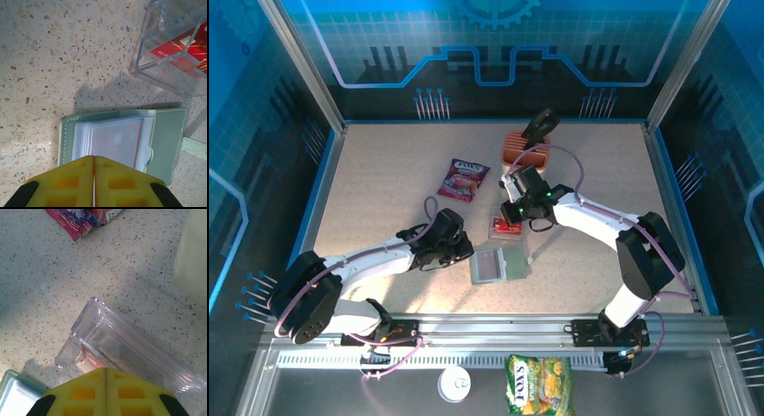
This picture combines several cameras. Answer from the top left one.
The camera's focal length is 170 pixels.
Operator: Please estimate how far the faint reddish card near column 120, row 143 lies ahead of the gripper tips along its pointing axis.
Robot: About 46 millimeters
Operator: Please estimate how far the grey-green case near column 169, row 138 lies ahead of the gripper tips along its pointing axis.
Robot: About 87 millimeters
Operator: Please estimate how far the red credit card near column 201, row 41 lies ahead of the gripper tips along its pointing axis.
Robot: About 73 millimeters
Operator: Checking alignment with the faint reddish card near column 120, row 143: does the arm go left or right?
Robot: Right
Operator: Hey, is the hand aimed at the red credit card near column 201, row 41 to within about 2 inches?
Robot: Nope
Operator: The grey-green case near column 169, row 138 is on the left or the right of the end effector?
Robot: Right
